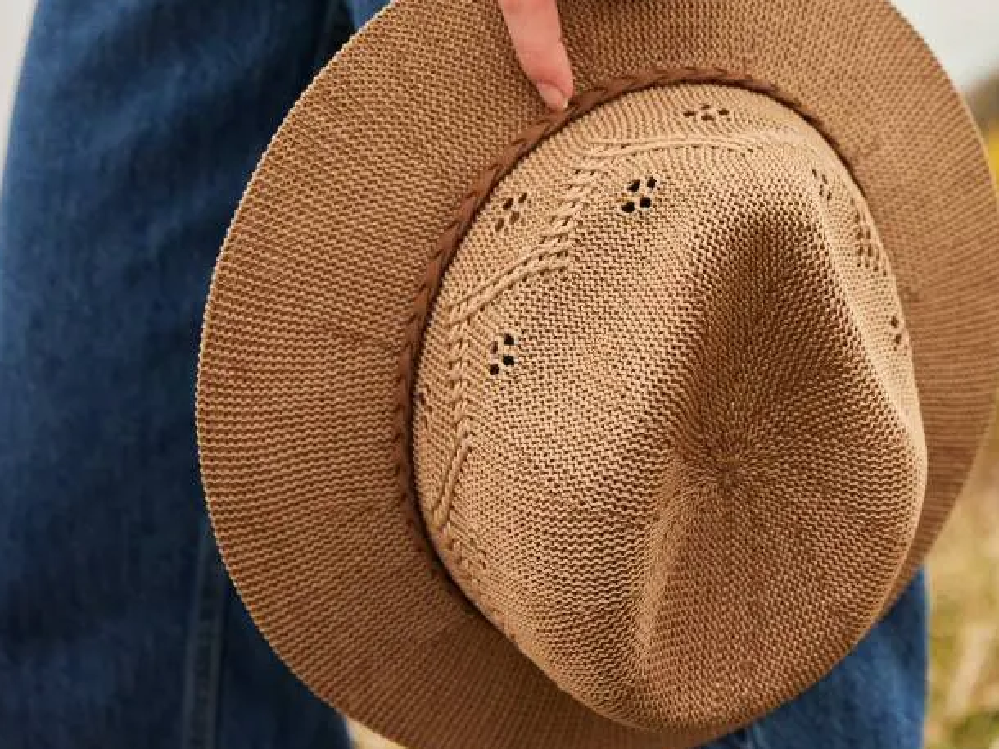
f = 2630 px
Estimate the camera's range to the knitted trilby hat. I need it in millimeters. 931
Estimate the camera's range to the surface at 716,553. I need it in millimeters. 987
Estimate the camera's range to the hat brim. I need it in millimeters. 968
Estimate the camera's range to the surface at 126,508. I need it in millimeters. 1190
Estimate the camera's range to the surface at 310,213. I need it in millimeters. 962
